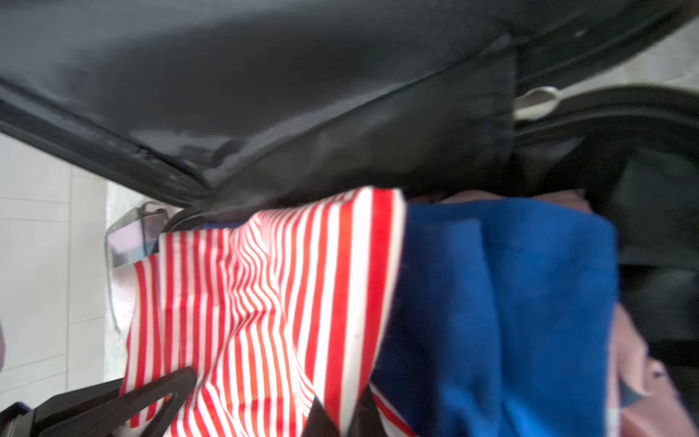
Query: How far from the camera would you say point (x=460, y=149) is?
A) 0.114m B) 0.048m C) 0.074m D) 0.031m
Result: A
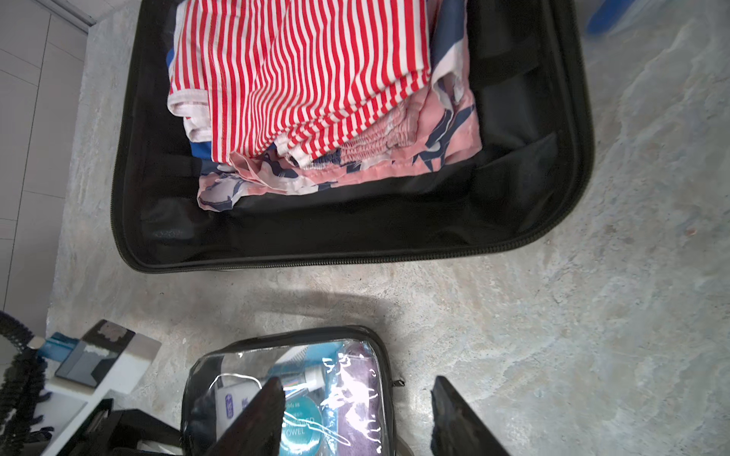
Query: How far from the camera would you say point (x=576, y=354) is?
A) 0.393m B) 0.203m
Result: B
